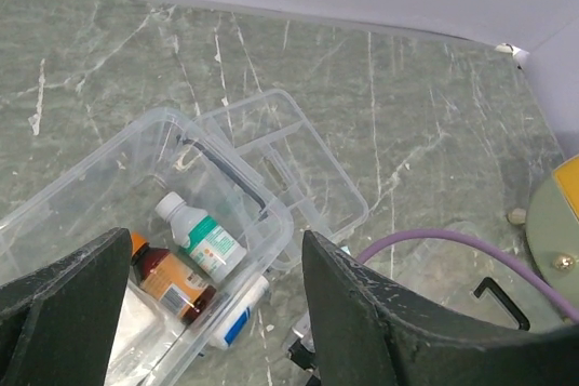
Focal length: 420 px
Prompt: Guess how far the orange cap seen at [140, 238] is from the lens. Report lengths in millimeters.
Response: 411 mm, roughly.

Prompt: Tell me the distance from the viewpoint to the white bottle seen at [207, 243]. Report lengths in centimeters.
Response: About 41 cm from the camera.

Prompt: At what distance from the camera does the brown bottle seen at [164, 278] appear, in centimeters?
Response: The depth is 39 cm.

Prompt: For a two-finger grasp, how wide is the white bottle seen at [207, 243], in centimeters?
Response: That'd be about 4 cm.

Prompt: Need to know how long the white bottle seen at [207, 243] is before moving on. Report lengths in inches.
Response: 4 in or so.

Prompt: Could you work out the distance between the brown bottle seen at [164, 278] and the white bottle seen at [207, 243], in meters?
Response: The distance is about 0.05 m.

